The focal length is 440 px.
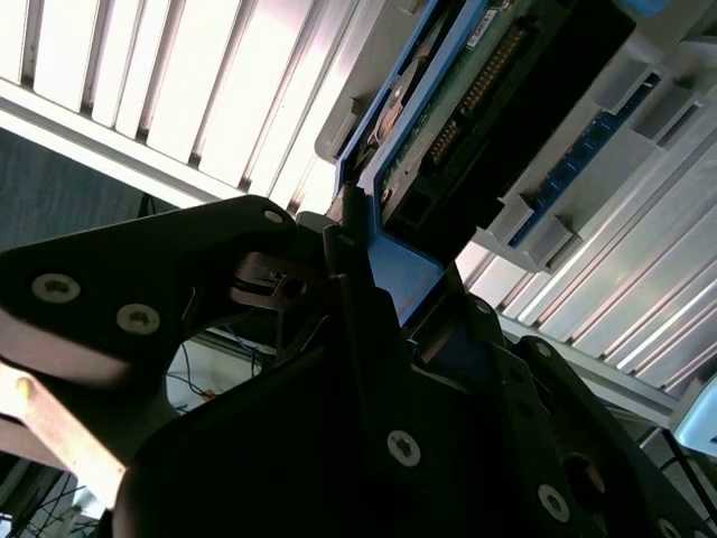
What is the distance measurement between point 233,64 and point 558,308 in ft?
1.06

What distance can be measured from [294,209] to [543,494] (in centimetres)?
29.9

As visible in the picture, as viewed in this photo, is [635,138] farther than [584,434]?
Yes

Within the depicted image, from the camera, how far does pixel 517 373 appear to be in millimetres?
95

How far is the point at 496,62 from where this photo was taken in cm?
10.7

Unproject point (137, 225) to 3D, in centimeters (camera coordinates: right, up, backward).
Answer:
(-4.4, 0.8, -8.9)

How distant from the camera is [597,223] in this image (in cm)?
34.1

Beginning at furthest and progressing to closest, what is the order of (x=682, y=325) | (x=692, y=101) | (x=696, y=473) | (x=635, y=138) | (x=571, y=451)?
(x=696, y=473) > (x=682, y=325) > (x=635, y=138) > (x=692, y=101) > (x=571, y=451)

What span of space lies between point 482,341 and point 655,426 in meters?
1.75

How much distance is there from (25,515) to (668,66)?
2.13 meters

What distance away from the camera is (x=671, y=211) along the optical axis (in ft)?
1.10

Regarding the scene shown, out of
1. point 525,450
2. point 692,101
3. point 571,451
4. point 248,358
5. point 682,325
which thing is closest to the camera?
point 525,450

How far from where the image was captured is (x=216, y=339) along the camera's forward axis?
1353mm

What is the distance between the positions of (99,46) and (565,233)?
0.34 metres

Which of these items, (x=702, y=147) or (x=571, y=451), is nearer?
(x=571, y=451)

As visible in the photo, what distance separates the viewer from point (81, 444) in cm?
6.4

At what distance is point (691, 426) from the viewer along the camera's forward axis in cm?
40.0

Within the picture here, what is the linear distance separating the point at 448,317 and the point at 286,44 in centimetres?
23.5

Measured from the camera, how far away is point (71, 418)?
0.209 ft

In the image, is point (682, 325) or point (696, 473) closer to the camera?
point (682, 325)

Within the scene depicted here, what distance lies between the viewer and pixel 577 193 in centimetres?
32.3

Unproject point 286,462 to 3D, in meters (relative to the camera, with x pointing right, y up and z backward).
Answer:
(-0.010, -0.028, -0.063)

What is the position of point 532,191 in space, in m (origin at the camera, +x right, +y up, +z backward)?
(0.128, 0.055, -0.321)
